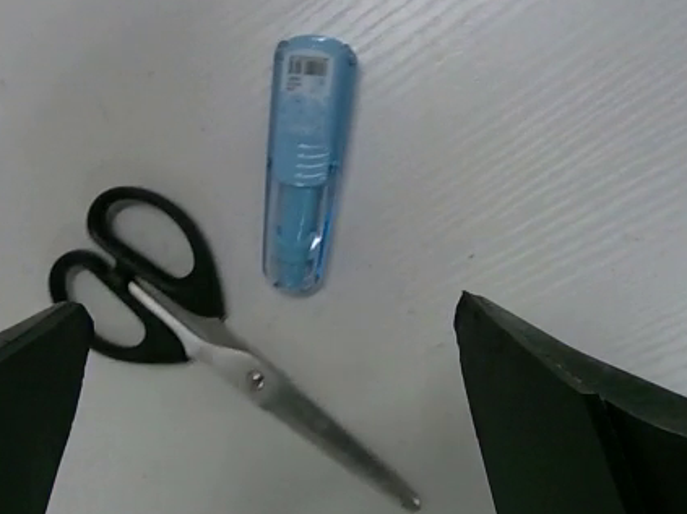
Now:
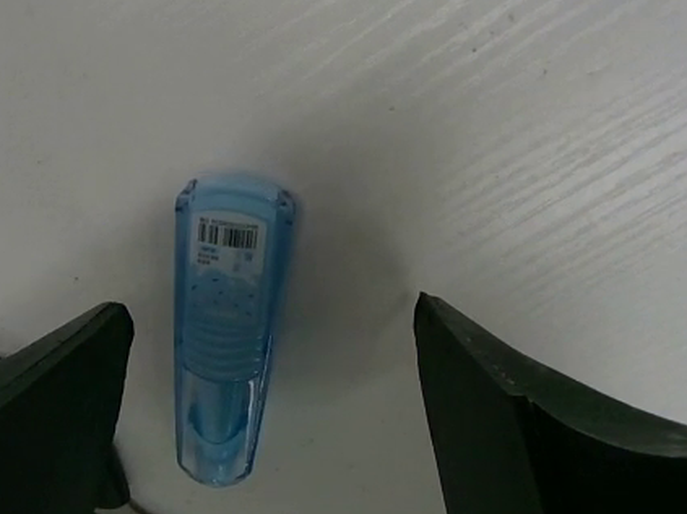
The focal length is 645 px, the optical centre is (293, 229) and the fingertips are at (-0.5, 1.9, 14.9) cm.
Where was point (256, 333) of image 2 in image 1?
[326, 145]
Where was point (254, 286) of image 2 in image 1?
[324, 105]
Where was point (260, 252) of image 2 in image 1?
[329, 78]
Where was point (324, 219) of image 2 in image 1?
[381, 87]
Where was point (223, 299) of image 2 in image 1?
[302, 116]
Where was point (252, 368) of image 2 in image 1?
[322, 177]
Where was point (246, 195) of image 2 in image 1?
[321, 42]
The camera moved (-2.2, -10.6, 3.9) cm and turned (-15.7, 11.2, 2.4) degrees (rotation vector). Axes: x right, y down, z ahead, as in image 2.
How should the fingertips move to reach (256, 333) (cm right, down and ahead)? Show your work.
In image 1: (326, 145)
Lens distortion: small
Without the rotation = (326, 145) rotated by (15.7, -11.2, -2.4) degrees = (188, -47)
Disparity in y = -47 − 333 = -380 px
Pixels from centre = -47 − 229 = -276 px
Depth = (focal length × move down − pixels from centre × move ahead) / disparity = (645 × (-10.6) − (-276) × 3.9) / (-380) = (-6837 − (-1076.4)) / (-380) = -5760.6 / (-380) = 15.2 cm
Right of the camera = (x − centre x) × depth / focal length = (256 − 293) × 15.2 / 645 = -0.9 cm
Down from the camera = (y − centre y) × depth / focal length = (333 − 229) × 15.2 / 645 = 2.5 cm
Offset = (right, down, depth) − fingertips = (-0.9, 2.5, 15.2) − (-0.5, 1.9, 14.9) = (-0.4, 0.6, 0.3) cm
Between the fingers? yes
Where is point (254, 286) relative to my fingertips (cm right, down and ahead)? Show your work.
In image 1: (324, 105)
Lens distortion: small
Without the rotation = (324, 105) rotated by (15.7, -11.2, -2.4) degrees = (183, -95)
Disparity in y = -95 − 286 = -381 px
Pixels from centre = -95 − 229 = -324 px
Depth = (focal length × move down − pixels from centre × move ahead) / disparity = (645 × (-10.6) − (-324) × 3.9) / (-381) = (-6837 − (-1263.6)) / (-381) = -5573.4 / (-381) = 14.6 cm
Right of the camera = (x − centre x) × depth / focal length = (254 − 293) × 14.6 / 645 = -0.9 cm
Down from the camera = (y − centre y) × depth / focal length = (286 − 229) × 14.6 / 645 = 1.3 cm
Offset = (right, down, depth) − fingertips = (-0.9, 1.3, 14.6) − (-0.5, 1.9, 14.9) = (-0.4, -0.6, -0.3) cm
Between the fingers? yes
